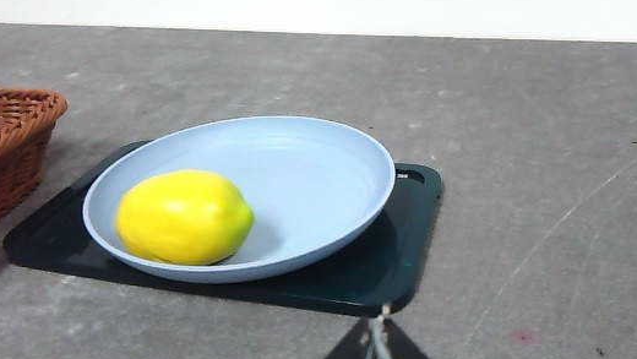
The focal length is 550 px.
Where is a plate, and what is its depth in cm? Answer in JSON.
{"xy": [314, 178], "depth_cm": 40.4}
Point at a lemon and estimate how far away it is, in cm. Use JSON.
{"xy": [189, 217], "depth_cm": 29.7}
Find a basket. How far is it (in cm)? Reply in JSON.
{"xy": [20, 150], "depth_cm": 37.9}
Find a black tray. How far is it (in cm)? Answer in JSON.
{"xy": [374, 272], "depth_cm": 32.4}
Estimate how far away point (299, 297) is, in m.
0.307
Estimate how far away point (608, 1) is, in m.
0.675
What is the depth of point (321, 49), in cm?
70.1
